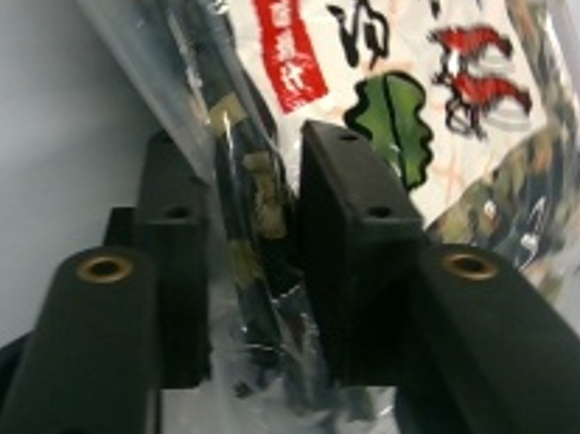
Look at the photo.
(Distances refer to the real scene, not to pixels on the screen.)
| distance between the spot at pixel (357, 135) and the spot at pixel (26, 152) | 56 mm |
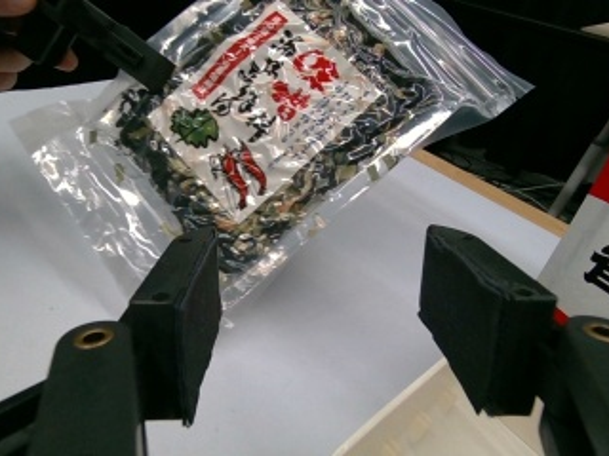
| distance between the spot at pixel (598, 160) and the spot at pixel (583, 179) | 84 mm |
